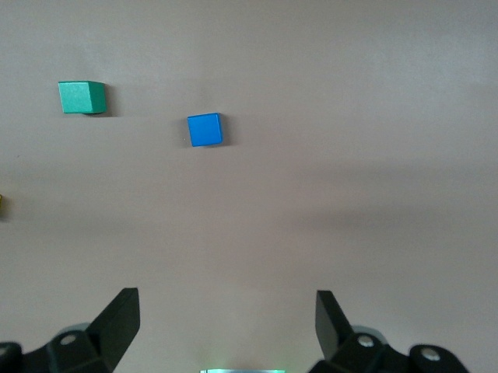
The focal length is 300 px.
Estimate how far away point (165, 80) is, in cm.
51.6
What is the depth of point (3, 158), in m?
0.55
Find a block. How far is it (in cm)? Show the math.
Pixel: (82, 96)
Opposite edges: (82, 81), (82, 113)
Span in the image = 113 - 81 = 32 px
Real span ≈ 4.9 cm
Depth = focal length × real span / span in the image = 300 × 4.9 / 32 = 45.9 cm
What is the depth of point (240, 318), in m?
0.65
